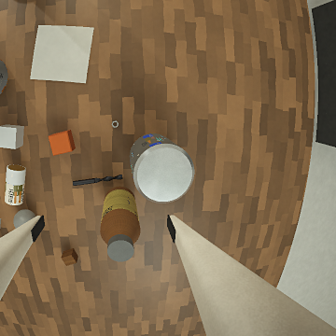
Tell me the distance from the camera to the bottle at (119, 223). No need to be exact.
278 mm.
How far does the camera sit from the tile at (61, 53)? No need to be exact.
314 mm.
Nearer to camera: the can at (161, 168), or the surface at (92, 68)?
The can at (161, 168).
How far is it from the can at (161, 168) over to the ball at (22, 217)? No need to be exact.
243 mm.
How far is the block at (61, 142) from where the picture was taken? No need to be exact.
323 mm.
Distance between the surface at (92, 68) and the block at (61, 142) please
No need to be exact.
123 mm.
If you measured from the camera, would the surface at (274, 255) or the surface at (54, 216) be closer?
The surface at (54, 216).
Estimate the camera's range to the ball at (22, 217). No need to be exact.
332 mm.
